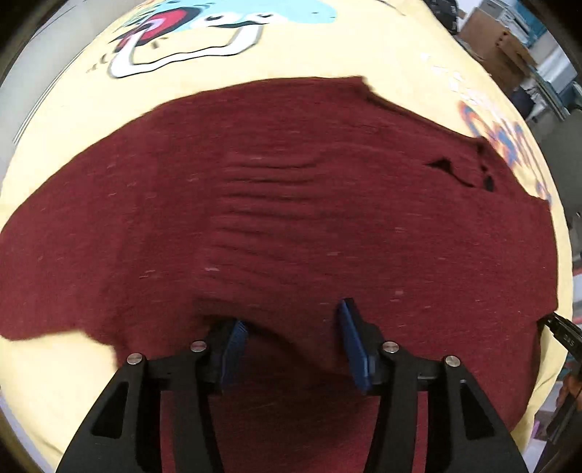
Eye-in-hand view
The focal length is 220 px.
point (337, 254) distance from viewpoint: 12.3 cm
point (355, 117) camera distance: 14.6 cm
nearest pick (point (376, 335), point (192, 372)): Point (192, 372)
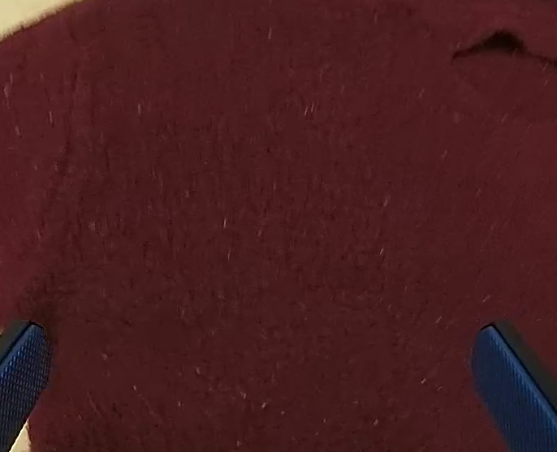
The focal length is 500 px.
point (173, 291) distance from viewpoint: 21.4 cm
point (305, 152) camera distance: 23.4 cm
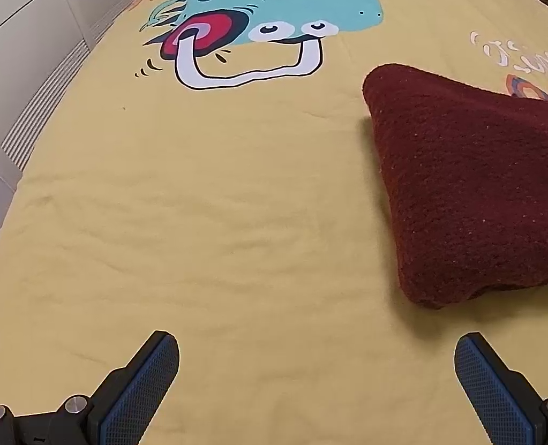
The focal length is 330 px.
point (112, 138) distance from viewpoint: 45.5 cm
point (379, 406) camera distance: 21.7 cm
